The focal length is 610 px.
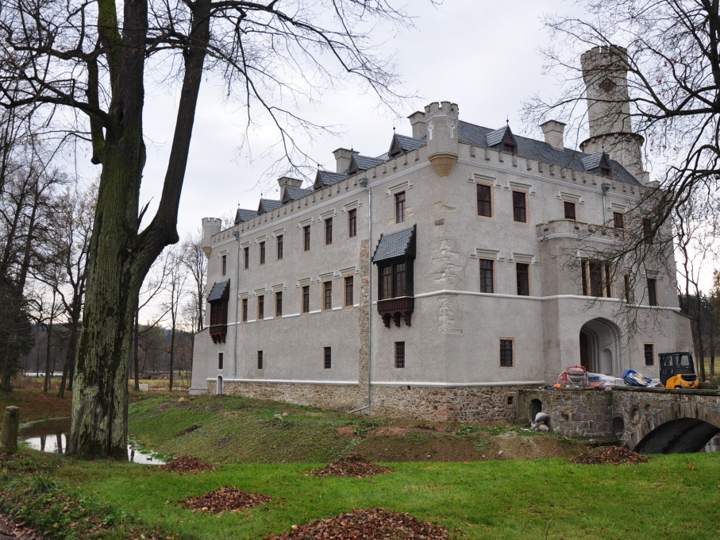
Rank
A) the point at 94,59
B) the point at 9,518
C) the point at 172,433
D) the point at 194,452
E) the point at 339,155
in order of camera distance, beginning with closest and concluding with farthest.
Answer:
the point at 9,518, the point at 94,59, the point at 194,452, the point at 172,433, the point at 339,155

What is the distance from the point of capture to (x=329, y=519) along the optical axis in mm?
6937

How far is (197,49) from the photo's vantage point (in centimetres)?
984

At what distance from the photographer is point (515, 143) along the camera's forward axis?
26585 mm

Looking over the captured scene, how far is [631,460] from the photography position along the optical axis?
11697 mm

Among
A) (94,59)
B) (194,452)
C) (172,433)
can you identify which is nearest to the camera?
(94,59)

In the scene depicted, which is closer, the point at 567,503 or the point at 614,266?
the point at 567,503

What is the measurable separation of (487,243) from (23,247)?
19.7 metres

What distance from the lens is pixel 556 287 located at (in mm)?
24735

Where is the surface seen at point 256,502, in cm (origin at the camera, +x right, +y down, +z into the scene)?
(-139, 311, 814)

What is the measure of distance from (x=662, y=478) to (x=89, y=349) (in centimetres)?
984

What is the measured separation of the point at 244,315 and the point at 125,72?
27234 mm

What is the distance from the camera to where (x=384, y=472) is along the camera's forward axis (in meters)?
11.0

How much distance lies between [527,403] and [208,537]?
18578 millimetres

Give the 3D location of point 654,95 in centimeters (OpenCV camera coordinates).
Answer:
(539, -319, 1100)

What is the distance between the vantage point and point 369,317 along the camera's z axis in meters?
26.3

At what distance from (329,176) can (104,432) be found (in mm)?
24135

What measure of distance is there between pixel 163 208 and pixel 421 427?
13272 millimetres

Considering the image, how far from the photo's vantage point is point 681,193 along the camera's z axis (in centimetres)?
1098

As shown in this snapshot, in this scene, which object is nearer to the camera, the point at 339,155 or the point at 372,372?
the point at 372,372

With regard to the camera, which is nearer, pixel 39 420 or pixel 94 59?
pixel 94 59

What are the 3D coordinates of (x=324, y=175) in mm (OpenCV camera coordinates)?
(-1961, -5223, 33415)

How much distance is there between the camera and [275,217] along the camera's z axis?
34591 millimetres
